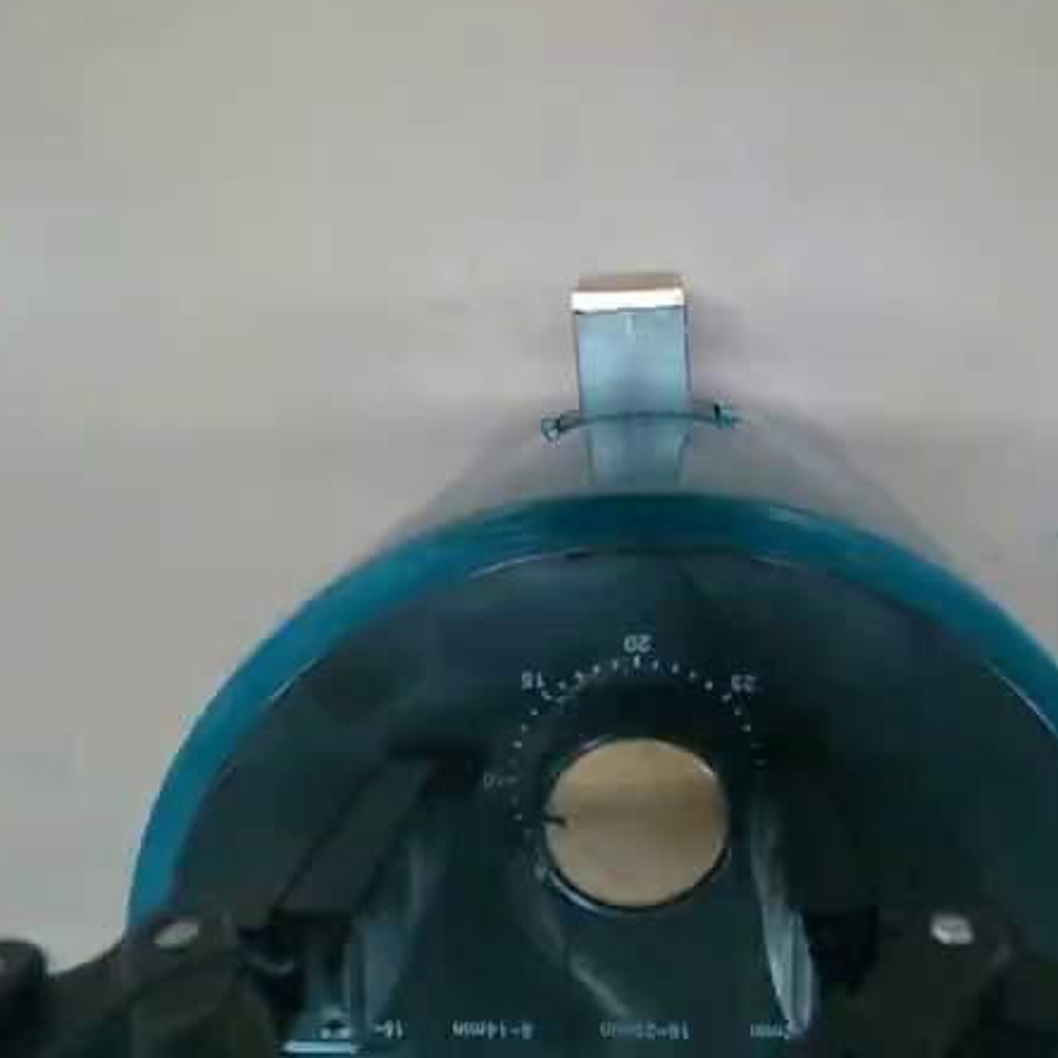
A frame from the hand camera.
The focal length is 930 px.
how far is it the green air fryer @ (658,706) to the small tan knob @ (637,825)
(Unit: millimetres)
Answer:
21 millimetres
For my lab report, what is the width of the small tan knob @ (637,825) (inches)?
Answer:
1.2 inches
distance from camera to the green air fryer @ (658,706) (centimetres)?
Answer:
16.2 centimetres
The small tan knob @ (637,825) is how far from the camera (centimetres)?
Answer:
15.1 centimetres
